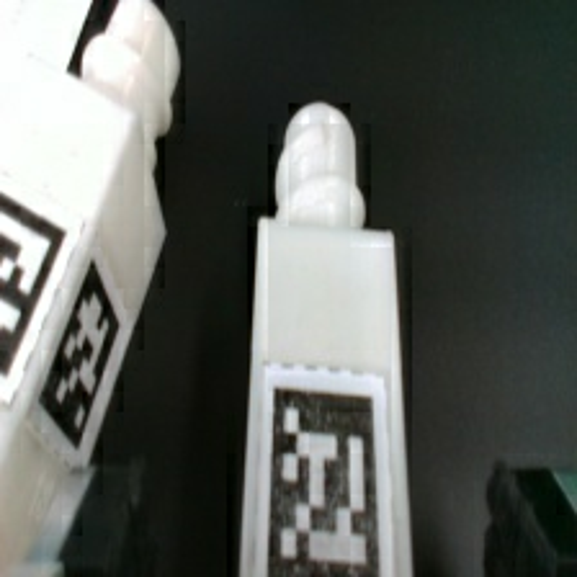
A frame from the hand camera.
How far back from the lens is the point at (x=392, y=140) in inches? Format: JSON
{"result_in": 5.4}
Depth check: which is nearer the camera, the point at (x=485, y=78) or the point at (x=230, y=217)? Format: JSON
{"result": "point at (x=230, y=217)"}
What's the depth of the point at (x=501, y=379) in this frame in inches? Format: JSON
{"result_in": 4.5}
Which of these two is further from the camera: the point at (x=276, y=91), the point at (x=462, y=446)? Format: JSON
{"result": "point at (x=276, y=91)"}
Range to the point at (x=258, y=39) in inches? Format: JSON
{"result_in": 5.8}
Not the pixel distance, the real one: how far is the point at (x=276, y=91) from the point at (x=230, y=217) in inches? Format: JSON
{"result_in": 1.3}
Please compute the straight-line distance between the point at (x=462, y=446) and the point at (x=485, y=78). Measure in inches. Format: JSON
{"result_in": 3.2}
